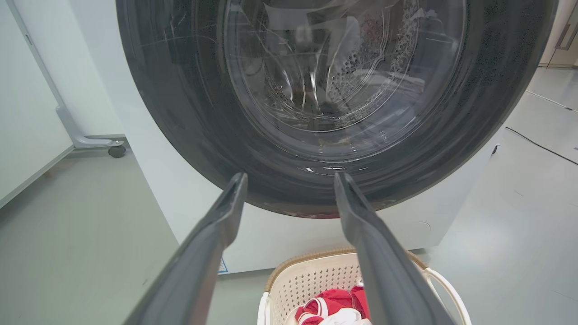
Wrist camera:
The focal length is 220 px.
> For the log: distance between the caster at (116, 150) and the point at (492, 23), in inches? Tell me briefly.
I get 52 inches.
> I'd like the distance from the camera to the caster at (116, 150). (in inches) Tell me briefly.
That's 40 inches.
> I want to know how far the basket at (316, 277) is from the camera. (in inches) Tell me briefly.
It's about 17 inches away.
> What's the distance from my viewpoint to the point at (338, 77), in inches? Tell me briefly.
13 inches.
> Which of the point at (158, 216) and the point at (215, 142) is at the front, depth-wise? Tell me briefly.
The point at (215, 142) is the nearer one.
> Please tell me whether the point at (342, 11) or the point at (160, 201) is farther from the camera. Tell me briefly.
It would be the point at (160, 201).
